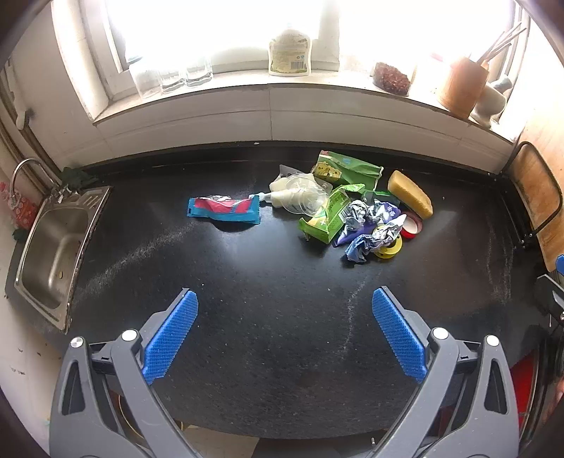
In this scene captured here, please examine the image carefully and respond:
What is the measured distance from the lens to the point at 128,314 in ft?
0.933

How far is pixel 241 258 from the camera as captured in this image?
13.43 inches

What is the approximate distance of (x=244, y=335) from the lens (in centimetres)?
28.0

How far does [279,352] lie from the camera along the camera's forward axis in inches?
10.54

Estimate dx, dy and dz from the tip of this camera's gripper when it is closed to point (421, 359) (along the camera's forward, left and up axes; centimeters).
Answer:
(-7.3, -5.2, -1.4)

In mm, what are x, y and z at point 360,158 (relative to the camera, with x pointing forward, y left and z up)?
(434, -169, 154)

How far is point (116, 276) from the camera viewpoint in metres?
0.319

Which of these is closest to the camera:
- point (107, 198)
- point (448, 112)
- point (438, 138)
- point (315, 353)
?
point (315, 353)

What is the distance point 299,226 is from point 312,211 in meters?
0.033

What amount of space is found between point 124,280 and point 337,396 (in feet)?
1.328

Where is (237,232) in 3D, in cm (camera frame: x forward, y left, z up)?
(36.5, 7.7, -0.5)

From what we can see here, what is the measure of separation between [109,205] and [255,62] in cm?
47.1

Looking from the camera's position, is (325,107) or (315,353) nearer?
(315,353)

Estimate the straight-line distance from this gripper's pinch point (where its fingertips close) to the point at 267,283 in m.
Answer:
0.197

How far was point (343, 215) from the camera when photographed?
352mm

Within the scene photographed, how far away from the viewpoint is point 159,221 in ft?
1.248

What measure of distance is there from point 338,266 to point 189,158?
1.291 ft

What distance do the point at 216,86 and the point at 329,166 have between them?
0.258 meters

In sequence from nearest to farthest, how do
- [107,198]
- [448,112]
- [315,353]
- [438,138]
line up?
[315,353], [448,112], [438,138], [107,198]

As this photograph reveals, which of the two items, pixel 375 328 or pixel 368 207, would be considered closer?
pixel 375 328

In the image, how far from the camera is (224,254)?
0.345 meters

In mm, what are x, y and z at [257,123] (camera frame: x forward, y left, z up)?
(392, 51, 209)

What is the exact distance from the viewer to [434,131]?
1.164ft

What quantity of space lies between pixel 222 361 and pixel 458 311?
0.407 metres

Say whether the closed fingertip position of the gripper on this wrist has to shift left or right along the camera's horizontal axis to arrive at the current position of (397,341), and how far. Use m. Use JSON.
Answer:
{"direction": "right", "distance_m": 0.053}

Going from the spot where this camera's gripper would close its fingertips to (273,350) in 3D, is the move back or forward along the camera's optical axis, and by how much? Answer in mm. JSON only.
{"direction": "forward", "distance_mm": 139}

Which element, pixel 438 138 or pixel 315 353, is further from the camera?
pixel 438 138
